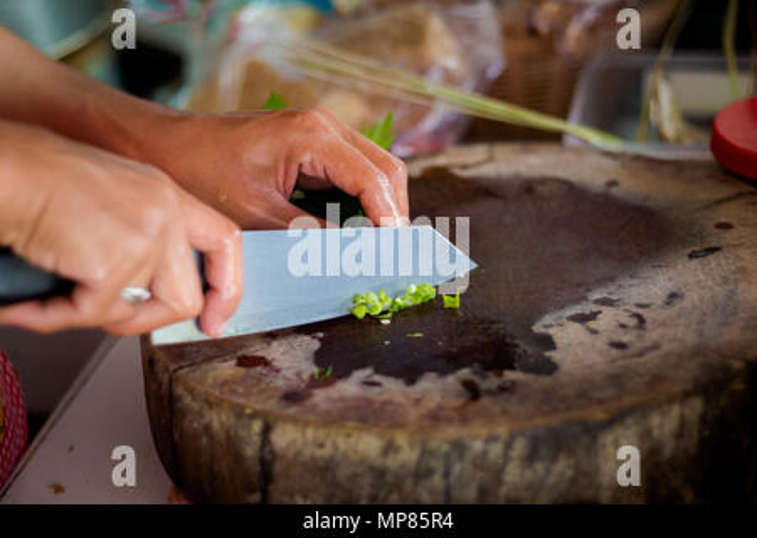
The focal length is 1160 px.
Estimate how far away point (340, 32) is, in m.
1.085
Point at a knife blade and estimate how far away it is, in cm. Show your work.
Pixel: (327, 276)
Edge pixels: (152, 333), (455, 246)
Span in the image = sqrt((455 - 152)^2 + (333 - 246)^2) = 315 px
Actual span: about 15.3 cm
Depth = focal length * actual span / span in the image = 1160 * 15.3 / 315 = 56.3 cm
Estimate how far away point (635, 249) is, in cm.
62.2
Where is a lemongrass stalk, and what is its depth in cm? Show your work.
Pixel: (441, 93)
Edge pixels: (283, 46), (619, 143)
Span in the image = sqrt((619 - 283)^2 + (143 - 46)^2) = 350 px
Actual span: about 30.5 cm
Depth = focal length * actual span / span in the image = 1160 * 30.5 / 350 = 101.1 cm
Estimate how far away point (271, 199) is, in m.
0.621
